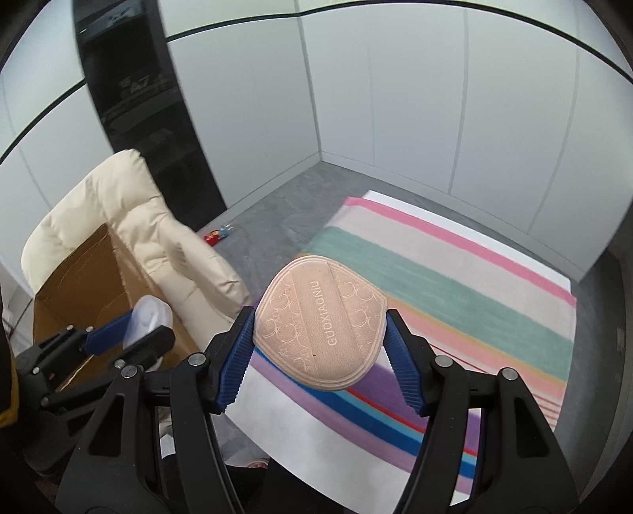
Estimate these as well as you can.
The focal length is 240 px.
Depth of the pink embossed pouch at 319,328 from the viewer in meters? Round it. Just the number.
0.10

Work out how far point 521,259 is from the camera's viewpoint. [meters] Round it. Just the number.
0.37

What is the distance between the camera and point 276,174 in meters? Round it. Just the number.
1.39

From where this photo was taken, how far away is point 173,77 in meters? Round it. Just the number.
0.69

the depth at point 485,293 in meters? Round it. Just the number.
0.34

Quick check: how far is point 276,174 from the pink embossed pouch at 319,328 in meters? Round it. Just the number.
1.40

What's the z-distance of point 412,314 from the camera in meters? Round it. Just the number.
0.35

Point 178,360 is how far from the camera in meters? Round it. Just the number.
0.29

